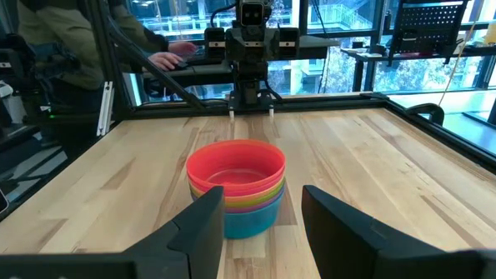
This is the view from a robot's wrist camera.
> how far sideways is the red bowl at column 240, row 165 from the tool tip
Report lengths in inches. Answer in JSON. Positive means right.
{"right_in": -0.5}
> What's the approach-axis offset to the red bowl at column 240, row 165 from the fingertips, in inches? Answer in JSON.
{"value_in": 9.9}
